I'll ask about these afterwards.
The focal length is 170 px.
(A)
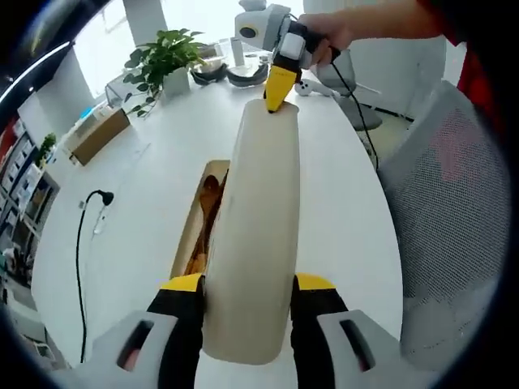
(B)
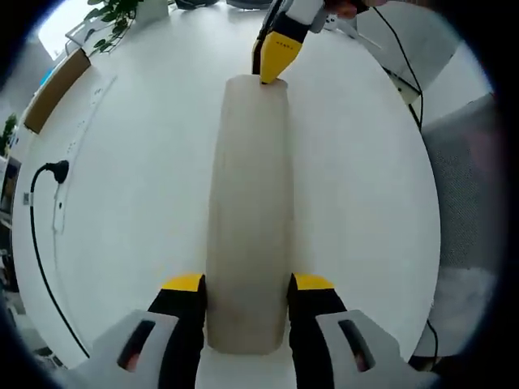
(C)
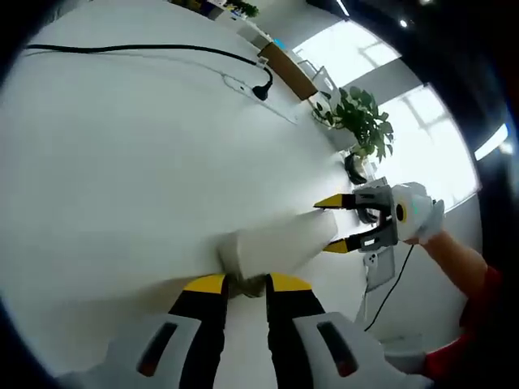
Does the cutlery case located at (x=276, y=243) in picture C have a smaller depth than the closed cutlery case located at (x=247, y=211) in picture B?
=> no
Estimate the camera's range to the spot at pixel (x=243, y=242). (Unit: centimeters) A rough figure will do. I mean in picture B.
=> 10 cm
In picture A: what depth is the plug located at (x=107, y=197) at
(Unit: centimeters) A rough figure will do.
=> 30 cm
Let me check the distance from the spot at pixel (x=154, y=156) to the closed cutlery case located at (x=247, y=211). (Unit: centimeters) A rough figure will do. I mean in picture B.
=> 12 cm
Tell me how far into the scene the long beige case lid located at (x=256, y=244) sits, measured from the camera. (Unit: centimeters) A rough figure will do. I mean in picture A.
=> 10 cm
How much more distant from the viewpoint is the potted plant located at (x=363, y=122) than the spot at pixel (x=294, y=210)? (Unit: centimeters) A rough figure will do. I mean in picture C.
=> 40 cm
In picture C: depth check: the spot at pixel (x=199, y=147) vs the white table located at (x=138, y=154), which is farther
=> the spot at pixel (x=199, y=147)
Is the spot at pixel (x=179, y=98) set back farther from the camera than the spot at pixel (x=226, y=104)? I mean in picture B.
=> yes
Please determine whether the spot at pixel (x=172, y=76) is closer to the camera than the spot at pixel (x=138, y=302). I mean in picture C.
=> no
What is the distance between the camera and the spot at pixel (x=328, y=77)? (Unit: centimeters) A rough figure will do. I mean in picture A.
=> 104 cm
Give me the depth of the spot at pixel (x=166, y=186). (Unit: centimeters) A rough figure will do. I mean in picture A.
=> 31 cm
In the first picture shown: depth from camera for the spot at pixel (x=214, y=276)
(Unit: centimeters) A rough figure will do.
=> 10 cm
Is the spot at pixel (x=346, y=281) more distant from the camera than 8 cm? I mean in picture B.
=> yes
